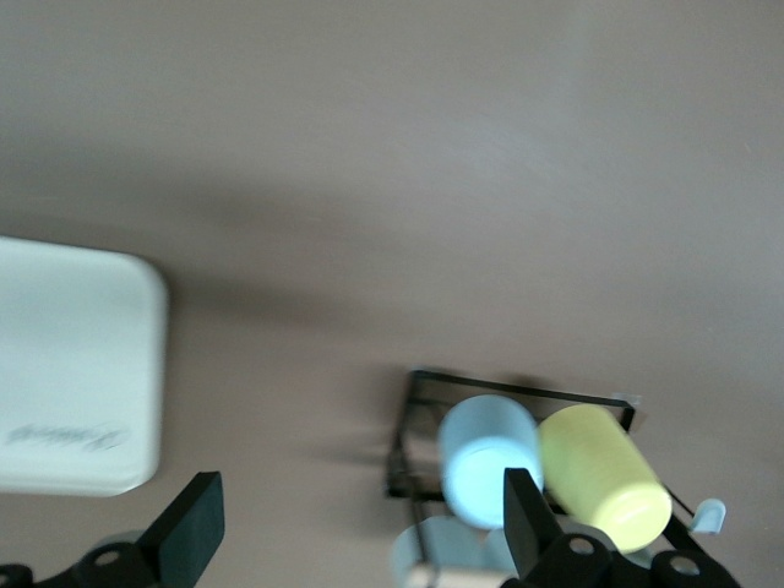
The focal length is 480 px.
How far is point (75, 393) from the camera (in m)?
0.407
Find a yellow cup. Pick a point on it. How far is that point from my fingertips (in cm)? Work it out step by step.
Where the fingertips would meet: at (366, 478), depth: about 16.4 cm
Yellow cup: at (600, 477), depth: about 31.5 cm
Forward = object depth - fingertip depth = 31.5 - 16.4 = 15.1 cm
Right of the fingertips: about 14.7 cm
Down from the fingertips: about 5.7 cm
Straight-line distance = sqrt(forward^2 + right^2 + down^2) = sqrt(15.1^2 + 14.7^2 + 5.7^2) = 21.8 cm
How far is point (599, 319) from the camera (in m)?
0.448
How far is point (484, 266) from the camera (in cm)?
42.1
